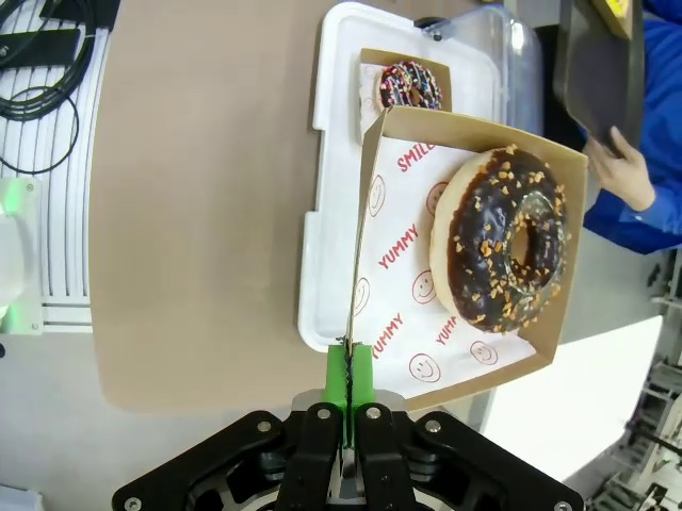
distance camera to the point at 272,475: 0.094 metres
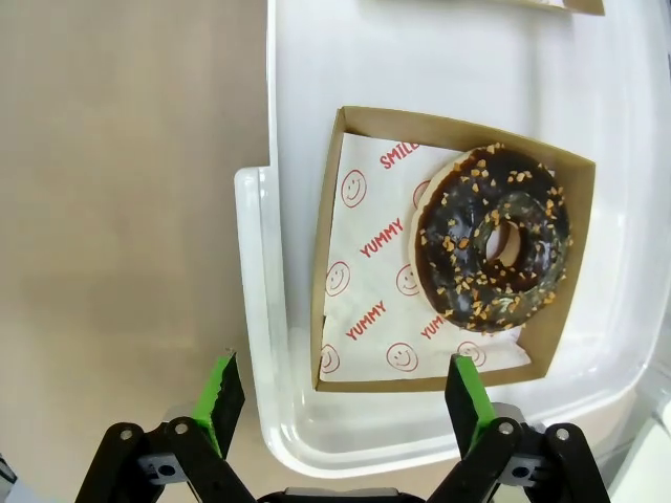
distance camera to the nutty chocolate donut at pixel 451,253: 0.162 metres
